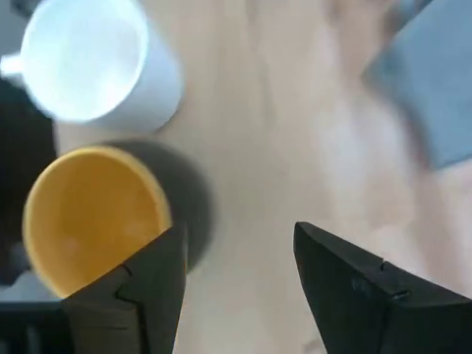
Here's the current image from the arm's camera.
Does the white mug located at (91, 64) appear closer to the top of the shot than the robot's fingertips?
yes
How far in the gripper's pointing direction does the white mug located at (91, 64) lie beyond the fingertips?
4.5 inches
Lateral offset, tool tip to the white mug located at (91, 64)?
left 3.3 inches
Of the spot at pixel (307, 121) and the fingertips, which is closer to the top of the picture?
the spot at pixel (307, 121)
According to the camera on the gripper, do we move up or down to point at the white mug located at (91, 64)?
up
